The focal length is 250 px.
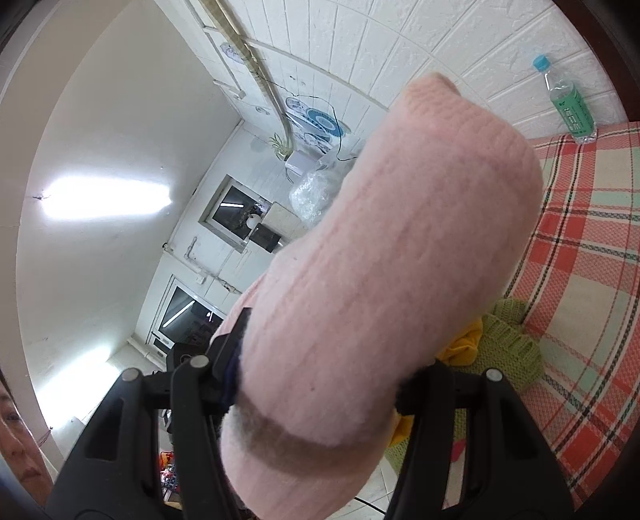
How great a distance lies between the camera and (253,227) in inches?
86.58

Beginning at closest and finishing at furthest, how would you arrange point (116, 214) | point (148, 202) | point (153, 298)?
1. point (116, 214)
2. point (148, 202)
3. point (153, 298)

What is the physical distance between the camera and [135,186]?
1.25 meters

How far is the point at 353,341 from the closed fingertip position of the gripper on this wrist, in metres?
0.06

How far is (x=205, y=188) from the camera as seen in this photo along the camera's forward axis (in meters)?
2.15

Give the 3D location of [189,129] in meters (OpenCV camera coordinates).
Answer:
(-0.860, -0.865, 1.445)

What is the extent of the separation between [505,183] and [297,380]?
94 millimetres

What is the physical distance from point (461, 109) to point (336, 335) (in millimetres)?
92

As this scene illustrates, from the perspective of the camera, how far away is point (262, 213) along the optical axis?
222.6cm

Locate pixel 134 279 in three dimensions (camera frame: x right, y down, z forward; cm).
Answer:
(-165.8, 26.3, 187.9)

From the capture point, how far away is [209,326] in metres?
2.39

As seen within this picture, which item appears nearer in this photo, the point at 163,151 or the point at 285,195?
the point at 163,151

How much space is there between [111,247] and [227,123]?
139.2cm

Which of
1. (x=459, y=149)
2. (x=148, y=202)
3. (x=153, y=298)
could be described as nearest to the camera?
(x=459, y=149)

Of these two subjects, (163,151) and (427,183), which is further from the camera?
(163,151)

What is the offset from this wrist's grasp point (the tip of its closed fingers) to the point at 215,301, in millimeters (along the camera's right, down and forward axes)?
(-948, 450, 2155)

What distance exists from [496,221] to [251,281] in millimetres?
2285

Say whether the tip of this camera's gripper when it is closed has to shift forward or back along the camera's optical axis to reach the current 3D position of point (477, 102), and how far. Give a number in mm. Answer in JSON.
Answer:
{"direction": "forward", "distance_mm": 243}

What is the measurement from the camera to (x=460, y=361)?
19.5 centimetres

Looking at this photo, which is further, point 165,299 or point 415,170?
point 165,299

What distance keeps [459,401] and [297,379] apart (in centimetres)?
5.7

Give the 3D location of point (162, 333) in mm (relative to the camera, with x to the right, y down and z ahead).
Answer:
(-1728, 948, 2396)

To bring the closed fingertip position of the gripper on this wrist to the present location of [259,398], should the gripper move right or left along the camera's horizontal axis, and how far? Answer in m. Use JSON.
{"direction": "left", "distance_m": 0.019}

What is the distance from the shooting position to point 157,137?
118.0cm

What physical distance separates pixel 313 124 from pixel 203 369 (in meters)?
1.33

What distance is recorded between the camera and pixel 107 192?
1.02m

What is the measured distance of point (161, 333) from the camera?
238.1 centimetres
